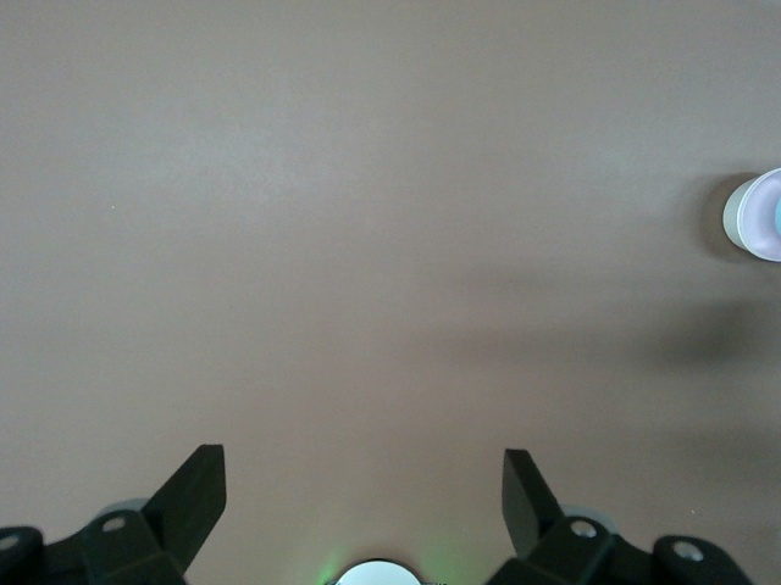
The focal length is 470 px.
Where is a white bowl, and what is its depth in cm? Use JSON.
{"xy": [752, 212], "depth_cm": 58.3}
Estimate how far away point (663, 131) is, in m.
0.622
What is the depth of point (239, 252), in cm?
64.9
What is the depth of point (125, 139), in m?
0.624
